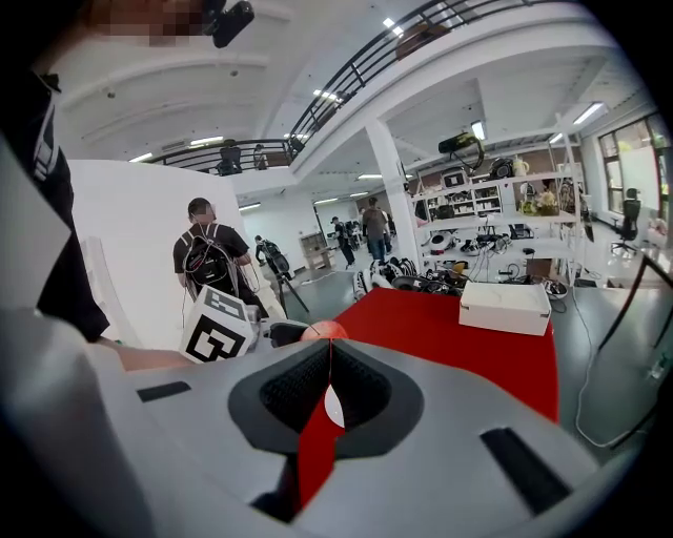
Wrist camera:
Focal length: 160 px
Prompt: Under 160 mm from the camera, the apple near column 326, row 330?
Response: no

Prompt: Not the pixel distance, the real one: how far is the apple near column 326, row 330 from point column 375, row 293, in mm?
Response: 544

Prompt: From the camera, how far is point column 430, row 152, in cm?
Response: 381.7

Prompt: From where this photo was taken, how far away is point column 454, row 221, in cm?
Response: 179.3

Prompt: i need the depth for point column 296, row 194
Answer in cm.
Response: 491.7

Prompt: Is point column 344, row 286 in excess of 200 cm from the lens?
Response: yes

